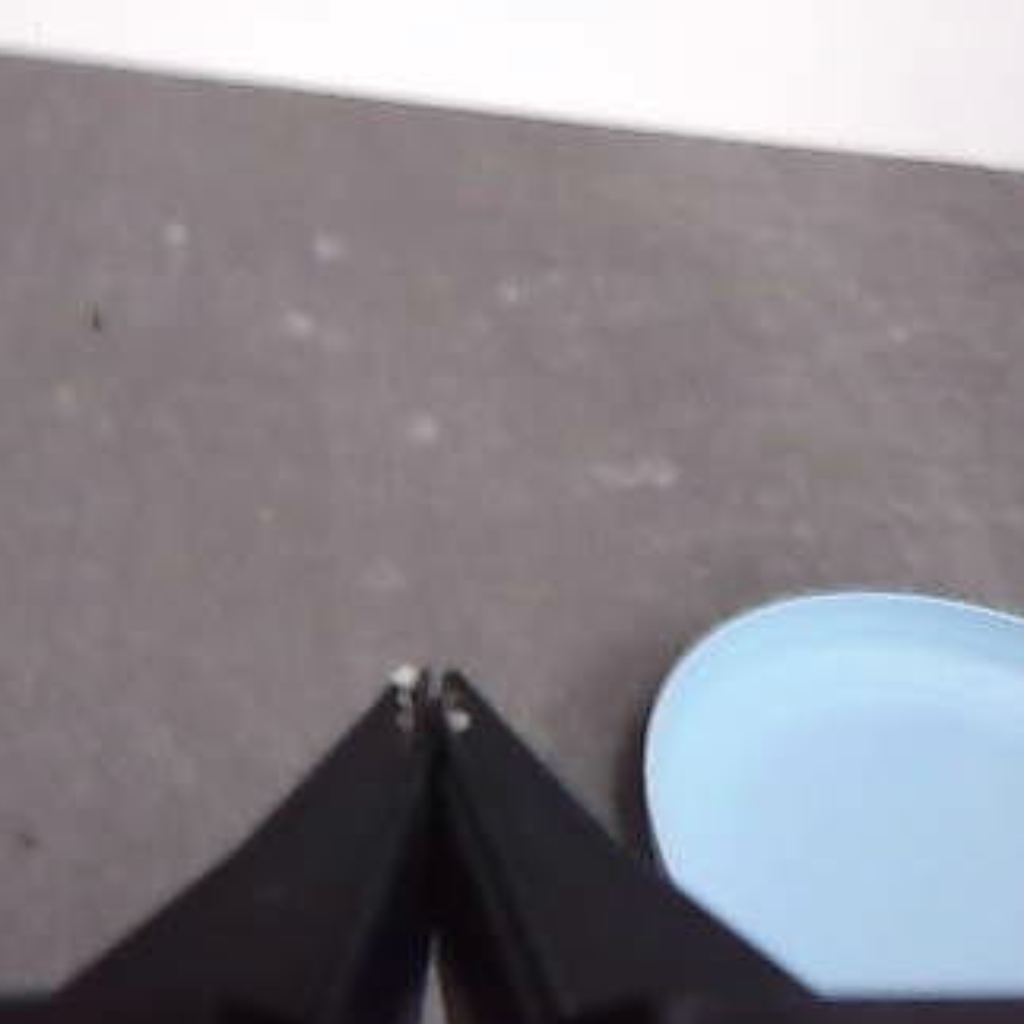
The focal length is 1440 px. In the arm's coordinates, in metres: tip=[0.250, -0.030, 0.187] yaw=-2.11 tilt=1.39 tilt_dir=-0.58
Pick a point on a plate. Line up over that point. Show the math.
Plate: at (1009, 825)
Going straight down, the gripper lands: below the picture
Gap right in the picture ≈ 0.191 m
Gap up in the picture ≈ 0.178 m
Picture right, in the arm's axes = (cos(yaw), sin(yaw)) = (cos(-2.11), sin(-2.11)) = (-0.513, -0.858)
Picture up, in the arm's axes = (-sin(yaw), cos(yaw)) = (0.858, -0.513)
Move = gap right * picture right + gap up * picture up = 0.191 * (-0.513, -0.858) + 0.178 * (0.858, -0.513) = (0.055, -0.255) m
Goal = tip + move = (0.250, -0.030) + (0.055, -0.255) = (0.305, -0.285) m
Distance to move = sqrt(0.055^2 + (-0.255)^2) = 0.261 m
Lined up to begin with (within 0.02 m)? 0.261 >= 0.02, so no
